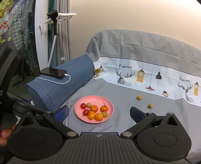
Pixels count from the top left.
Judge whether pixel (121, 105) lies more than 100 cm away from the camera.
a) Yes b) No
b
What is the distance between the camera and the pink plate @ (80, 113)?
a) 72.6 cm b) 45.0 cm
b
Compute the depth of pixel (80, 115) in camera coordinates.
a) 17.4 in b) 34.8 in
a
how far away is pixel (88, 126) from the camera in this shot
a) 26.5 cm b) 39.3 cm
b
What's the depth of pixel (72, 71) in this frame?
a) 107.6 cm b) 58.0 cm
b
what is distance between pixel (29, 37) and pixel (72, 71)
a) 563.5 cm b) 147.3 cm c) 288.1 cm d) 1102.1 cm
b
